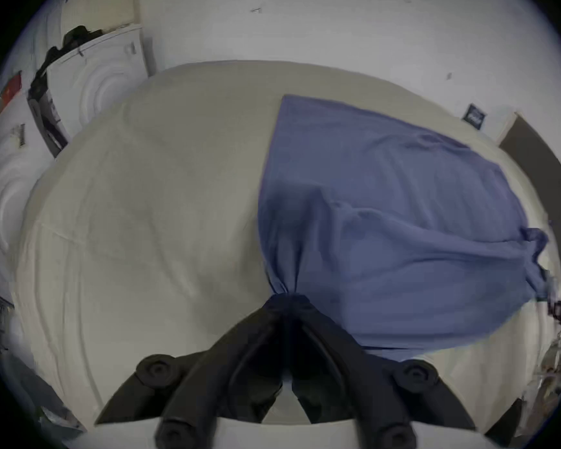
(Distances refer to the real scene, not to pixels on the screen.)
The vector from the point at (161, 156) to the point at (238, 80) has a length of 37.3 centimetres.
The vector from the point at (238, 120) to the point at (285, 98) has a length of 13.1 centimetres.
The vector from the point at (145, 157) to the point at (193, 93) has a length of 27.8 centimetres.
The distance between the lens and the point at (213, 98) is 31.7 centimetres.
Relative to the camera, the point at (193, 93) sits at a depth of 35.3 centimetres.
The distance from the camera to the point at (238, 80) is 40.5 centimetres.
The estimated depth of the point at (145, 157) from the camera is 20.7 centimetres.
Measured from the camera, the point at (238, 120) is 25.0 centimetres away.
